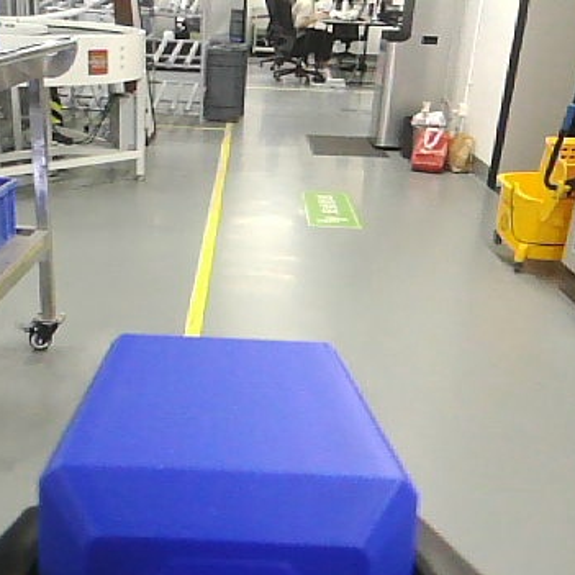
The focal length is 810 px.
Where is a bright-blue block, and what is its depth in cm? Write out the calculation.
Position in the image: (223, 484)
Opposite edges: (40, 552), (413, 552)
Size in pixels = 413 − 40 = 373 px
Real size ≈ 4.5 cm
Distance = focal length × real size / size in pixels = 810 × 4.5 / 373 = 9.8 cm
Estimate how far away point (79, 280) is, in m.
3.136
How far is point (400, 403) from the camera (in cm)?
234.8
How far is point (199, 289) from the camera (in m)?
3.115
